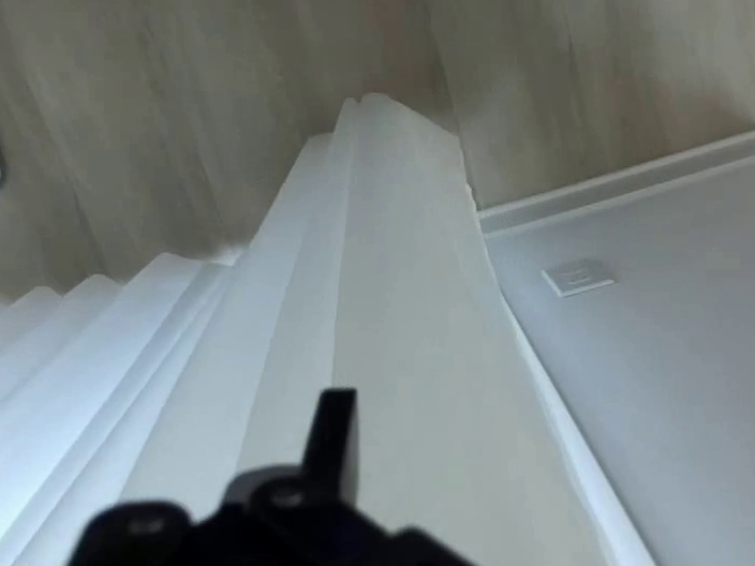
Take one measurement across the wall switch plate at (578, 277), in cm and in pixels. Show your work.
Physical size ≈ 7.6 cm
Edge pixels: (551, 284), (605, 268)
Size in pixels = √((605 − 551)² + (284 − 268)²) = 56 px
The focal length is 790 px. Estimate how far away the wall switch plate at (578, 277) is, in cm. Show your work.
Distance = focal length × physical size / size in pixels = 790 × 7.6 / 56 = 107.2 cm
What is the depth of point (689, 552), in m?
0.525
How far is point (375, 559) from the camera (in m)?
0.093
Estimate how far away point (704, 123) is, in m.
1.495
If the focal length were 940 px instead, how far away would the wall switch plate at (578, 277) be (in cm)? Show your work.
Distance = focal length × physical size / size in pixels = 940 × 7.6 / 56 = 127.6 cm
